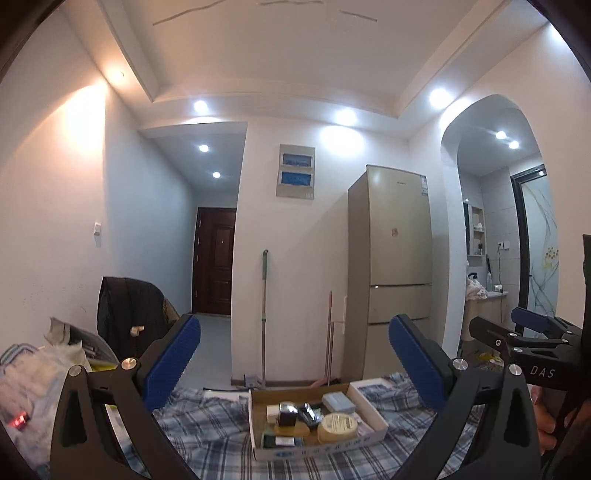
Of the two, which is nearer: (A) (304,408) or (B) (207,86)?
(A) (304,408)

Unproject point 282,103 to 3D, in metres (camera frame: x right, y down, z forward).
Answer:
(-0.117, -1.295, 1.725)

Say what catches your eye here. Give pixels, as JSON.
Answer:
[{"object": "cardboard box", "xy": [318, 449]}]

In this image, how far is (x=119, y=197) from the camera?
5.561ft

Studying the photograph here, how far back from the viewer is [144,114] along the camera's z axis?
5.294 ft

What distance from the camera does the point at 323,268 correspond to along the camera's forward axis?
182.7 centimetres

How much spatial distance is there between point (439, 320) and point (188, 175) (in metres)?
3.951

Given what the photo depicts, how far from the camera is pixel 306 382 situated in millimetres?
1711

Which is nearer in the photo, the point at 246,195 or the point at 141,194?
the point at 246,195

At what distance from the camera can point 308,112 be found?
1.830m

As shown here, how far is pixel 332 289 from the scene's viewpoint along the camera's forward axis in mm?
1814

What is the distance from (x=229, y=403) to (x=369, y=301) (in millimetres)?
1142

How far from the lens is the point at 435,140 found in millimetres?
1620

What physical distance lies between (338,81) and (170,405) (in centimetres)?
223.7

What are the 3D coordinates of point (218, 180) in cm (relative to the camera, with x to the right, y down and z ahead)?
(-130.6, -117.5, 361.9)

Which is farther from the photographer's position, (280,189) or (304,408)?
(280,189)

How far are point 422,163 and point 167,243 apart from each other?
3434 millimetres

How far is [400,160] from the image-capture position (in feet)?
6.671
